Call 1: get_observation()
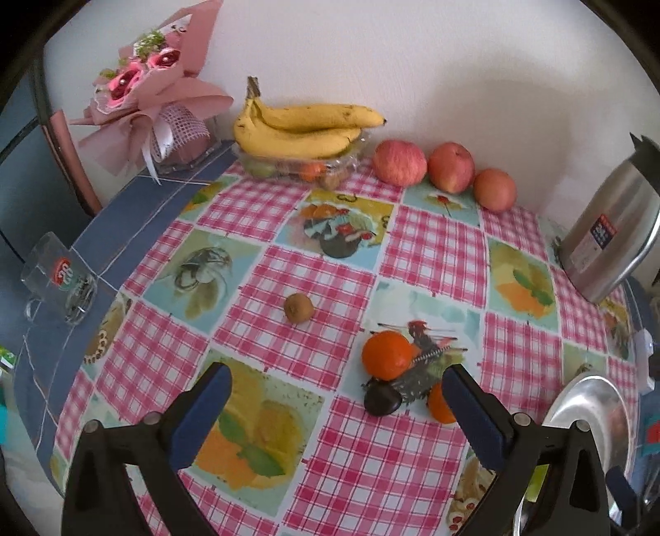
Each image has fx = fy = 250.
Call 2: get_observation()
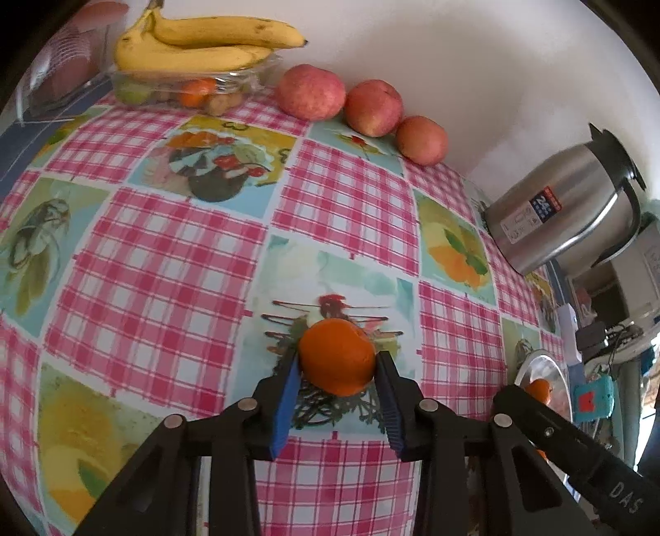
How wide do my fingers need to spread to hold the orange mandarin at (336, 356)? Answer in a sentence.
A grasp on the orange mandarin at (336, 356) requires a jaw opening of about 3.9cm.
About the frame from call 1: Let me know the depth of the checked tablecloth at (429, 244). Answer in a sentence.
The estimated depth of the checked tablecloth at (429, 244) from the camera is 27.5cm.
